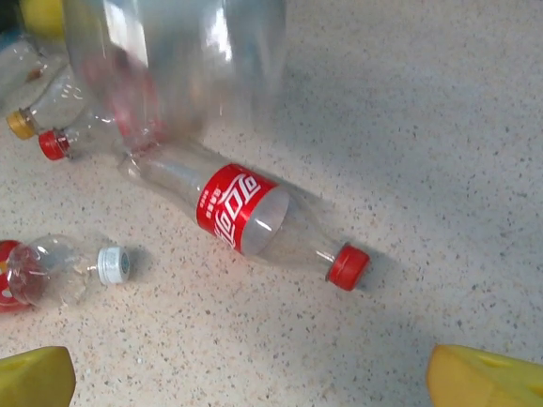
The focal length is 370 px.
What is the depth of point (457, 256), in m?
0.279
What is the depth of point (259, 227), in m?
0.259
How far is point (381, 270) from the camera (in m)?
0.284
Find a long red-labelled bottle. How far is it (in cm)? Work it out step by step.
Pixel: (257, 216)
Edge pixels: (226, 243), (267, 178)
Size in the image = sqrt((267 - 226)**2 + (243 - 178)**2) = 77 px
Real size ~ 5.7 cm
Distance = focal length * real size / size in the image = 370 * 5.7 / 77 = 27.4 cm
